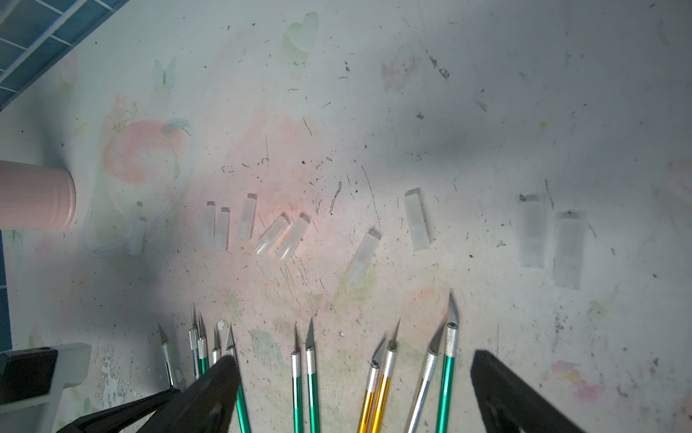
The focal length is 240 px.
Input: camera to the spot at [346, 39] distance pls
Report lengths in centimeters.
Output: It's about 21.3 centimeters away.
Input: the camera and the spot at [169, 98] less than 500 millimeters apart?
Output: Yep
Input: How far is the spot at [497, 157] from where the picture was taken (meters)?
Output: It's about 0.173 meters away.
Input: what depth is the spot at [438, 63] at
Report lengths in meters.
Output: 0.186 meters or so.
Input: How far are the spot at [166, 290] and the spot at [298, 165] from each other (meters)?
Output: Best guess: 0.232 meters.
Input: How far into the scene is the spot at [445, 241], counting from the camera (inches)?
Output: I'd estimate 7.3 inches.
